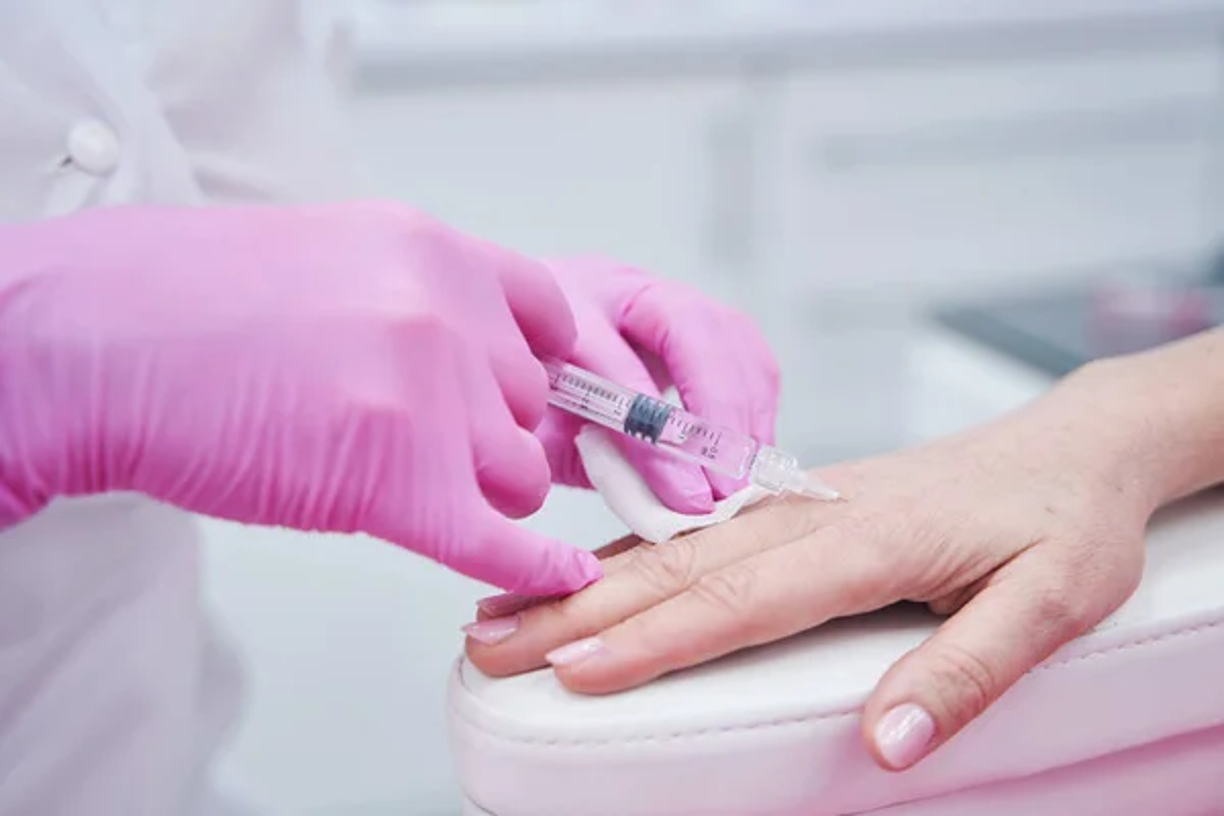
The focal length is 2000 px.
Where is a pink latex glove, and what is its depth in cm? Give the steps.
Position in the image: (688, 364)
Edges: (580, 260), (741, 486)
Span in pixels = sqrt((741 - 580)**2 + (486 - 260)**2) = 277 px
Physical span ~ 7.3 cm
Distance from the camera = focal length * physical span / span in pixels = 2000 * 7.3 / 277 = 52.7 cm
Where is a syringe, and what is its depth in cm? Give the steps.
Position in the image: (678, 431)
Edges: (549, 378), (837, 496)
Span in pixels = sqrt((837 - 549)**2 + (496 - 378)**2) = 311 px
Physical span ~ 7.5 cm
Distance from the camera = focal length * physical span / span in pixels = 2000 * 7.5 / 311 = 48.2 cm
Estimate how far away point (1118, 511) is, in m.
0.48
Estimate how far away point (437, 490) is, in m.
0.43
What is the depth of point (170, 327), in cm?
41.0
